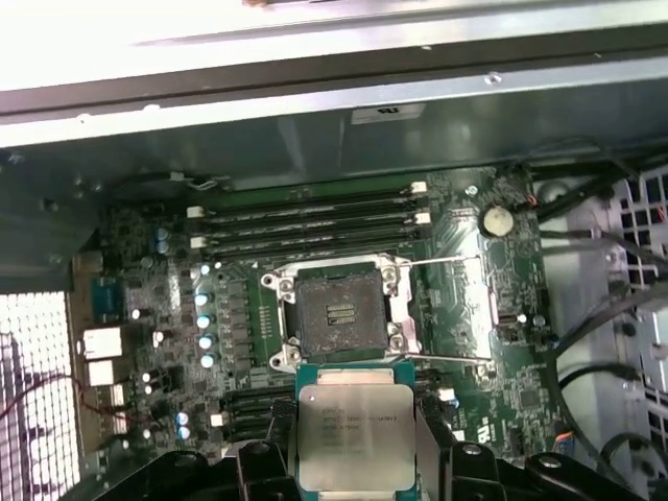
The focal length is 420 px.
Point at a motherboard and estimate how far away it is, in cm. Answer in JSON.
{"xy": [237, 287], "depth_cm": 27.7}
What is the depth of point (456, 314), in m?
0.283
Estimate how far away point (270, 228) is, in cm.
28.4
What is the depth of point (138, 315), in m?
0.270
